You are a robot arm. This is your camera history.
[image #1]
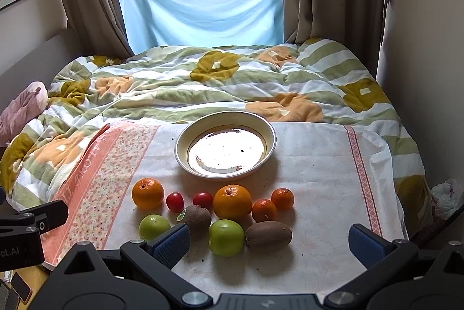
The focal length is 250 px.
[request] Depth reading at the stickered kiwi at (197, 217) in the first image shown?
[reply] 35.3cm
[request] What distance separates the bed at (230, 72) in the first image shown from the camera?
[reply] 104.9cm
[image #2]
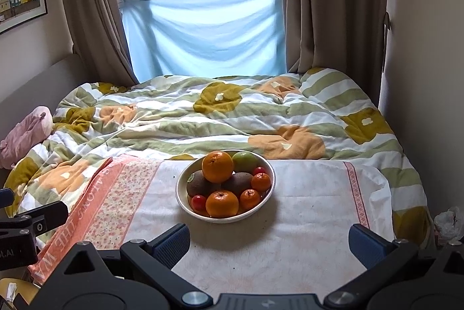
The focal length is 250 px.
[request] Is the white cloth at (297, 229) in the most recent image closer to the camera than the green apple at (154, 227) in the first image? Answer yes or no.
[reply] no
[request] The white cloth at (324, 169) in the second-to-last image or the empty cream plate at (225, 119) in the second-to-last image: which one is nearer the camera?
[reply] the white cloth
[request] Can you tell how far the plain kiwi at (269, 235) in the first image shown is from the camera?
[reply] 33.8cm
